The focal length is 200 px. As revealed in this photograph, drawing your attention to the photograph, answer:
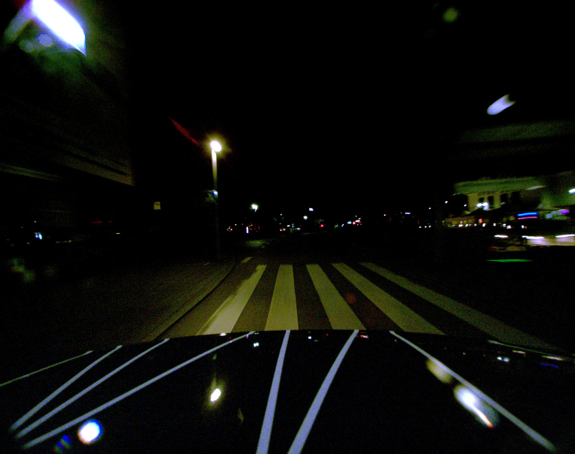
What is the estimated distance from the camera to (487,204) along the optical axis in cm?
3572

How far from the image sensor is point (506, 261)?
6479mm

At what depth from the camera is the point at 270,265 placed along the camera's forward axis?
8.49 m

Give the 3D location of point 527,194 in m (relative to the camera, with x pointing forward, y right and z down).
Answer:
(29.19, 34.53, -5.02)

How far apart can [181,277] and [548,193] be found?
146ft

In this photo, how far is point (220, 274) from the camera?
7100 mm

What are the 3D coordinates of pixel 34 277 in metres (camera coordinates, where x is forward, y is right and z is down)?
(5.41, -6.81, 1.29)

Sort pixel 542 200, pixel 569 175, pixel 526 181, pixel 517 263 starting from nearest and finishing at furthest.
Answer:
pixel 517 263, pixel 526 181, pixel 569 175, pixel 542 200

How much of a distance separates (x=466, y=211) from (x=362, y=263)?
4044 centimetres

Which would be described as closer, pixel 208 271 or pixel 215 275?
pixel 215 275

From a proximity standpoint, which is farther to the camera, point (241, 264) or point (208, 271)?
point (241, 264)

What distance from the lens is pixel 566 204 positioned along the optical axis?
89.8 feet

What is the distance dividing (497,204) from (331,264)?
140 ft

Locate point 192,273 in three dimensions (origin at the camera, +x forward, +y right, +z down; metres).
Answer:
(7.41, -3.53, 1.63)

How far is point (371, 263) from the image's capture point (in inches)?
307

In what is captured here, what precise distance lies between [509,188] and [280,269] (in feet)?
30.0

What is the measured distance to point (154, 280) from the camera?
6.52m

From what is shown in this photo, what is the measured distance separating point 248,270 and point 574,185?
41486mm

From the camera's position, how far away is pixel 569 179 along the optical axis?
83.5 ft

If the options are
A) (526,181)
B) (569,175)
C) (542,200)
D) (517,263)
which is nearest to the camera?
(517,263)

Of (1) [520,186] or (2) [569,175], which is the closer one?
(1) [520,186]

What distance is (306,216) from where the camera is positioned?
2367 inches

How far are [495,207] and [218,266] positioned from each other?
39.3 m
